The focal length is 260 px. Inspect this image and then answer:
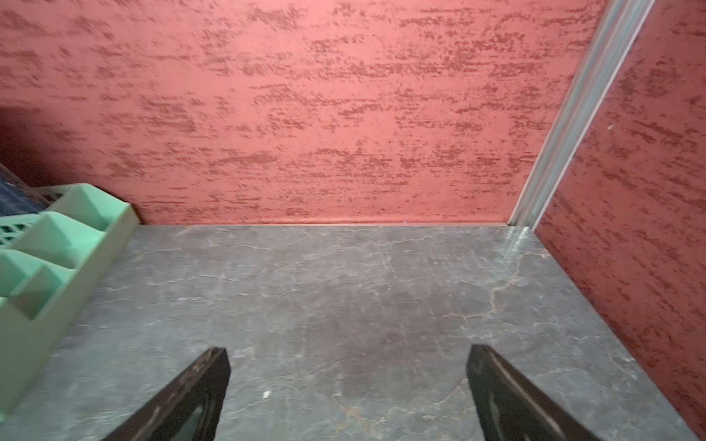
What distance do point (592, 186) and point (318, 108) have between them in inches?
17.62

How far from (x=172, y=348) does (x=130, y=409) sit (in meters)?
0.065

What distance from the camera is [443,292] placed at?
40.4 centimetres

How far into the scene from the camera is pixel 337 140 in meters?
0.447

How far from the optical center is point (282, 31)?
1.154 feet

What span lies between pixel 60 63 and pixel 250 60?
0.911ft

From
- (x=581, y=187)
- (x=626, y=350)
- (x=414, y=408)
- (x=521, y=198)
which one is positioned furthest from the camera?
(x=521, y=198)

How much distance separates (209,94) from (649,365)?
2.304ft

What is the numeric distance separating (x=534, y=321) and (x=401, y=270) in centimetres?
19.2

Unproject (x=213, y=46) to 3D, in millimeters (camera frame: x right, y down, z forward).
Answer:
(-199, -232, 356)

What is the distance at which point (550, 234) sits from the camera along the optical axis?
0.500 m

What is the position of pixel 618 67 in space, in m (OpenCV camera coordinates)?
(0.374, -0.202, 0.372)

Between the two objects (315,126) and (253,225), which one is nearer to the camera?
(315,126)

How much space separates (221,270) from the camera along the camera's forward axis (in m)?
0.424

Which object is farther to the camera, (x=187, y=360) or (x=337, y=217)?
(x=337, y=217)

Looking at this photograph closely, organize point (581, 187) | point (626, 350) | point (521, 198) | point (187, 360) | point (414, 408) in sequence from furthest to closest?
1. point (521, 198)
2. point (581, 187)
3. point (626, 350)
4. point (187, 360)
5. point (414, 408)

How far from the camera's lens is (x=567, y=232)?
18.19 inches

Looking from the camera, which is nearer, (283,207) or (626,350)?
(626,350)

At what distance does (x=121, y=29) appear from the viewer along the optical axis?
33.7 cm

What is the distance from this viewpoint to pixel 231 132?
1.409 ft

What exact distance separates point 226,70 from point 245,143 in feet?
0.350

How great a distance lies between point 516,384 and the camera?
3.03 inches

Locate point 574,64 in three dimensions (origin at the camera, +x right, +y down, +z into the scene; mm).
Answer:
(335, -221, 398)
